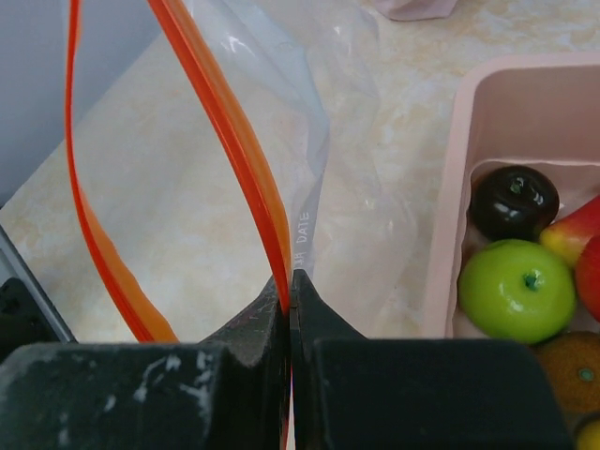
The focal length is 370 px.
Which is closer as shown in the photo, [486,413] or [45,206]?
[486,413]

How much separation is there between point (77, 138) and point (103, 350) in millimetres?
666

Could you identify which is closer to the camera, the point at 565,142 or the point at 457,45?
the point at 565,142

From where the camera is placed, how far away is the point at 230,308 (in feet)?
1.286

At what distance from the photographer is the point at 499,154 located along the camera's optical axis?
311 mm

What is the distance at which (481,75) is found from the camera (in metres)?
0.234

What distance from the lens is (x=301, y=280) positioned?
131mm

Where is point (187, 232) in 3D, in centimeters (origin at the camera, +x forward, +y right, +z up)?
(44.6, -13.6, -0.6)

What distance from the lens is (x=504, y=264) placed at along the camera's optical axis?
10.22 inches

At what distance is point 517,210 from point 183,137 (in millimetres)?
415

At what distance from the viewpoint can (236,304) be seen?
0.392 metres

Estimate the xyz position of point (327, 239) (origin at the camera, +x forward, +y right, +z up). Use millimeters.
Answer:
(386, 29, -12)

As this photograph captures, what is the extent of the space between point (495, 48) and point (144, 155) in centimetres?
46.4

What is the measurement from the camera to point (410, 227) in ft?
1.192

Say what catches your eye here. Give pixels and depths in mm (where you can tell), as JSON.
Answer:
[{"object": "red apple", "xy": [586, 234]}, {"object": "tub", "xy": [448, 197], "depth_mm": 214}, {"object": "red-orange zipper", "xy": [225, 141]}, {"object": "green apple", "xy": [516, 289], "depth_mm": 251}, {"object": "dark purple ball", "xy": [513, 202], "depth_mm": 287}]

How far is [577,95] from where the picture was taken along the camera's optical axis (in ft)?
0.782

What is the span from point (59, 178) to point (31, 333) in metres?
0.241

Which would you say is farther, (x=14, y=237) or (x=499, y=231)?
(x=14, y=237)
